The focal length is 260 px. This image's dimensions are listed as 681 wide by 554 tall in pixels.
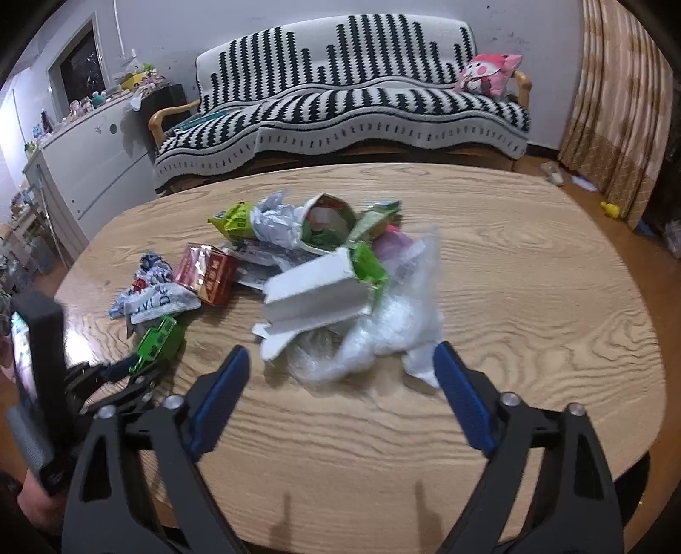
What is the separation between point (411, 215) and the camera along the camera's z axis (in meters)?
0.33

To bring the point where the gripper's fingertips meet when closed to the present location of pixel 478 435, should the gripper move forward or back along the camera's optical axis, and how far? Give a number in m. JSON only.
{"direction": "back", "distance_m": 0.065}

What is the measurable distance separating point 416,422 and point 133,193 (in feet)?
5.84

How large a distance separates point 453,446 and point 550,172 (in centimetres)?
196.4

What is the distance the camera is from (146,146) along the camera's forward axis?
3.942 ft

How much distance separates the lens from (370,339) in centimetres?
19.3

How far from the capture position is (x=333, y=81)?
1.06 metres

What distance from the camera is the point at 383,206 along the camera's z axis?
1.017 ft

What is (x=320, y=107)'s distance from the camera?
2.619 ft

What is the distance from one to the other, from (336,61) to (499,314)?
1423mm

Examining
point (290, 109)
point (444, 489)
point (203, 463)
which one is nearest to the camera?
point (444, 489)

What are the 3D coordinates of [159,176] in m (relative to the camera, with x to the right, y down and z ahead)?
(-0.845, -0.476, 0.927)

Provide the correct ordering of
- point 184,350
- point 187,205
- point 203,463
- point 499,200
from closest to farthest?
point 203,463
point 184,350
point 499,200
point 187,205

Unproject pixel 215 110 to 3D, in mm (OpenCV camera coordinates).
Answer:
(-715, -954, 1126)

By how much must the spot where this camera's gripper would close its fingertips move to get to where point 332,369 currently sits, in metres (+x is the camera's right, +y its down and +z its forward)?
(-0.009, 0.033, 0.065)

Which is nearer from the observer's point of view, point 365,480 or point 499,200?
point 365,480

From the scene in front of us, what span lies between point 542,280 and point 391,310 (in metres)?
0.20

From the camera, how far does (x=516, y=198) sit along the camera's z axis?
0.35 meters

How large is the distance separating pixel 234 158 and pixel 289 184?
64.0 centimetres

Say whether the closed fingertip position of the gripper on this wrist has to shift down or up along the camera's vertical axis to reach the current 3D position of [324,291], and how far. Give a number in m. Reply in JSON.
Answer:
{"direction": "up", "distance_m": 0.027}

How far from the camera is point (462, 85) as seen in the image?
85.3 cm

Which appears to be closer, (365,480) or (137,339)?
(365,480)

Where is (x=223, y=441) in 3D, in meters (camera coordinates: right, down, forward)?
(-0.100, 0.136, 0.172)

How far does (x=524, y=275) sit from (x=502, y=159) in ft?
3.00

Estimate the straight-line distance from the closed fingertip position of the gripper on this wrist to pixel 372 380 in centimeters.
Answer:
8.7

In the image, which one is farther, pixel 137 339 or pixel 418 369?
pixel 137 339

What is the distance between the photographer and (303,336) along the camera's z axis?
21.2 cm
